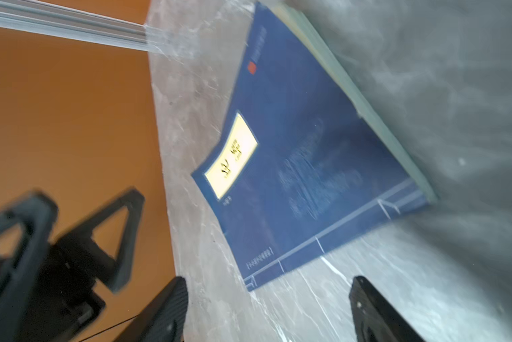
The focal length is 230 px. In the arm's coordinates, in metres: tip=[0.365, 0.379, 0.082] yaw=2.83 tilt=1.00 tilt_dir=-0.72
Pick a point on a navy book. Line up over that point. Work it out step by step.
Navy book: at (300, 178)
Spot straight below the gripper: (342, 249)
Offset right in the picture ≈ -0.031 m
Offset up in the picture ≈ 0.033 m
Picture right, in the arm's axes = (cos(yaw), sin(yaw)) = (cos(2.83), sin(2.83)) = (-0.952, 0.307)
Picture up, in the arm's axes = (-sin(yaw), cos(yaw)) = (-0.307, -0.952)
Move = offset right × picture right + offset up × picture up = -0.031 × (-0.952, 0.307) + 0.033 × (-0.307, -0.952) = (0.019, -0.041) m
Goal = tip + move = (0.365, 0.379) + (0.019, -0.041) = (0.384, 0.338) m
Distance to move = √(0.019² + (-0.041)²) = 0.045 m
Lined up to begin with (within 0.02 m)? 0.045 ≥ 0.02, so no
